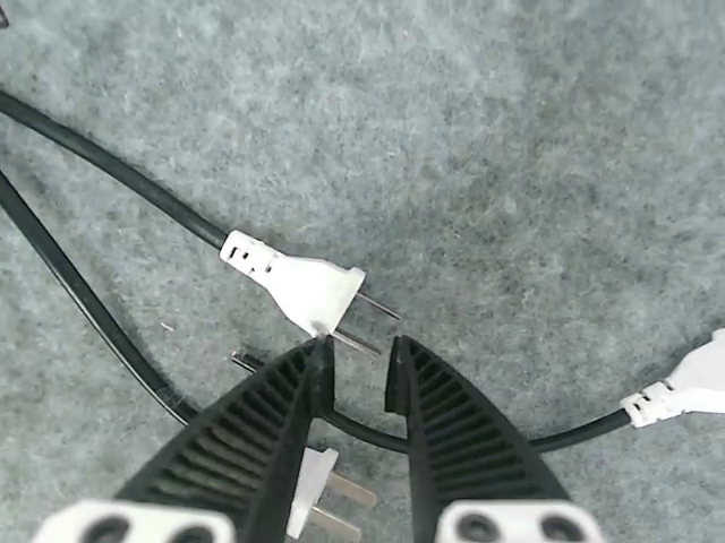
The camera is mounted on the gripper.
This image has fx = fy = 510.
| camera-nearest of the spot at pixel (581, 39) and the spot at pixel (530, 513) | the spot at pixel (530, 513) |
| camera-to-spot at pixel (290, 41) distance | 14.6 cm |
| the plug near (300, 284) depth estimate | 14.2 cm |
| measured depth of the spot at pixel (78, 92) | 14.5 cm |
